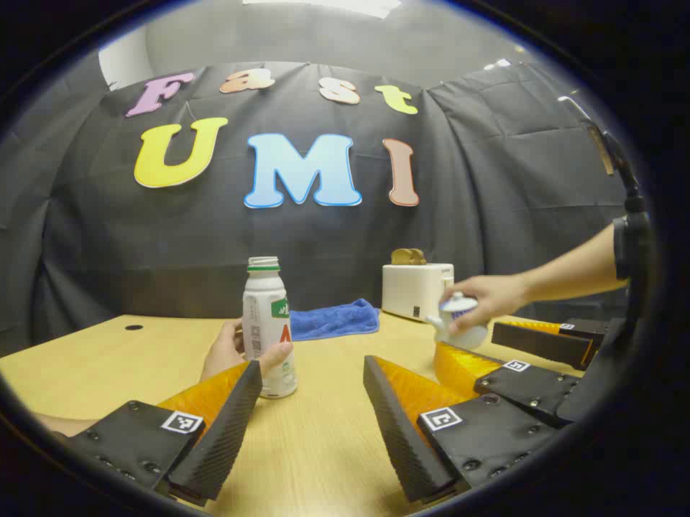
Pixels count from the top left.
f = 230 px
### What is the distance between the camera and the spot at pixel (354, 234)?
28.0 inches.

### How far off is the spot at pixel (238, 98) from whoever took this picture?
24.1 inches.

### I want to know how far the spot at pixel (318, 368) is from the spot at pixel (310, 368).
0.5 inches.

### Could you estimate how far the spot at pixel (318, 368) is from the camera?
13.1 inches.

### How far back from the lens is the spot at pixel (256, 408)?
8.1 inches.

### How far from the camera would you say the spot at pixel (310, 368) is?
13.0 inches.

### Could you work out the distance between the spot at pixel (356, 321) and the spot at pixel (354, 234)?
12.2 inches.

